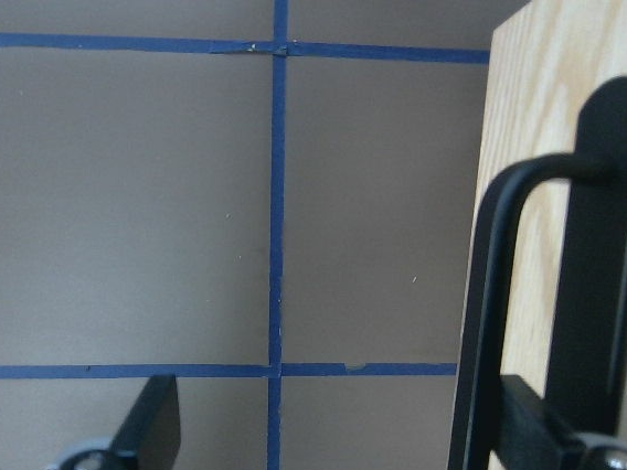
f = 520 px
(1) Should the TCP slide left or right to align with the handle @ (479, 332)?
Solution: Right.
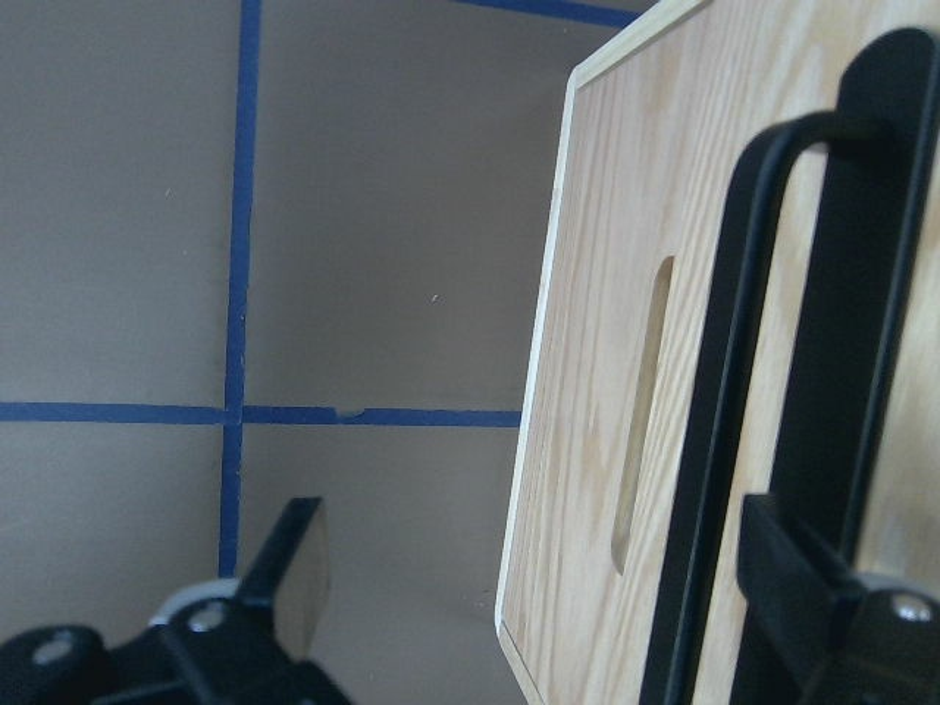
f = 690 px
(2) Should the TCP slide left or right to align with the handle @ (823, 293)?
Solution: Right.
